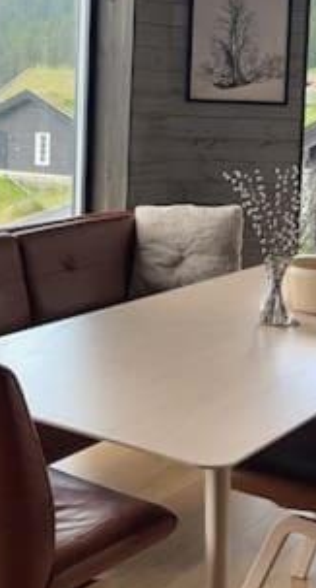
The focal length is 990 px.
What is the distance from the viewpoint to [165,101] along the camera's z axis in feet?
15.4

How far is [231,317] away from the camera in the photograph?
2.88 meters

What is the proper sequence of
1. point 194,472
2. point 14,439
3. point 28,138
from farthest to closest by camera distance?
point 28,138 > point 194,472 > point 14,439

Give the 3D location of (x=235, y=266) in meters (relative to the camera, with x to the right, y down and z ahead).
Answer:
(0.32, -0.11, 4.10)

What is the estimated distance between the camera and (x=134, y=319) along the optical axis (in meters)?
2.85

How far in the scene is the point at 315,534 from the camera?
2387 mm

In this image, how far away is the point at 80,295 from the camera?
3869 millimetres

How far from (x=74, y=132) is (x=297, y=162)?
3.69ft

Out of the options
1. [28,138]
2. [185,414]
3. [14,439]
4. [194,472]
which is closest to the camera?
[14,439]

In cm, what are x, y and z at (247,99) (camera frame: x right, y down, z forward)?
(43, -94, 472)

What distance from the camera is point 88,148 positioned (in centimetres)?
471

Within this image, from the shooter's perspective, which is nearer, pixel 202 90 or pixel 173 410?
pixel 173 410

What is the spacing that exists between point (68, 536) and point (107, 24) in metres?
3.03

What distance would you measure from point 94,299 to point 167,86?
4.27 feet

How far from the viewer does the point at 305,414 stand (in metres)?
2.08

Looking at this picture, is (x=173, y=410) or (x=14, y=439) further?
(x=173, y=410)

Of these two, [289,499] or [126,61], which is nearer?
[289,499]

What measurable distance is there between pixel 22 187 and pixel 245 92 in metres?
1.21

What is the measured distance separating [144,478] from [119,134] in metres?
1.72

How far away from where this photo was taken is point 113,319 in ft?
9.33

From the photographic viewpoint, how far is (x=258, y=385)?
88.7 inches

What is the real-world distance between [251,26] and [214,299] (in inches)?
80.3

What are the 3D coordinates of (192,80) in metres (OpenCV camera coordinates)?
(0.17, -1.03, 4.70)
